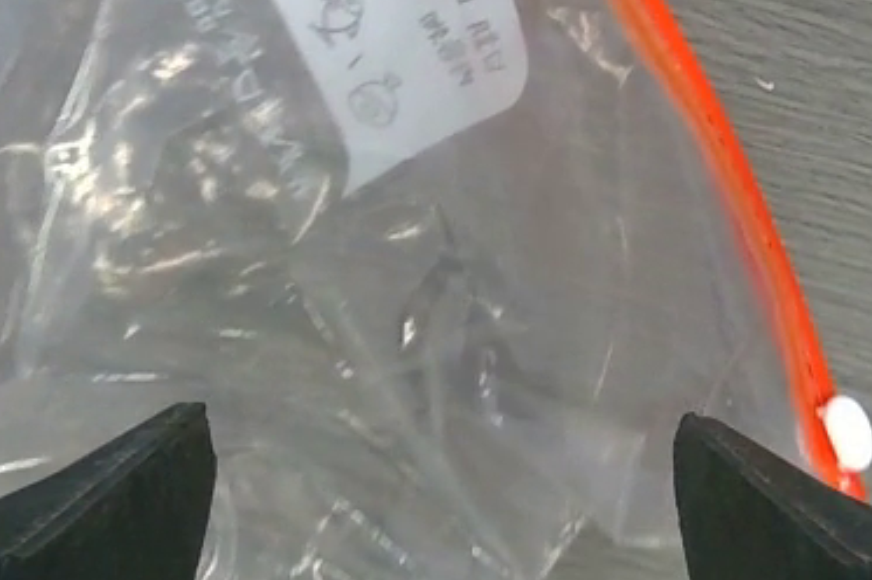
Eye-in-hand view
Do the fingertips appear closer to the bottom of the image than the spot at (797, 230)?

yes

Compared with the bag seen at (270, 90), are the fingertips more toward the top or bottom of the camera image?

bottom

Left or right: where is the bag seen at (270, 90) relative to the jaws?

left

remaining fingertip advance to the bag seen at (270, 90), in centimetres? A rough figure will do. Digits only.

10

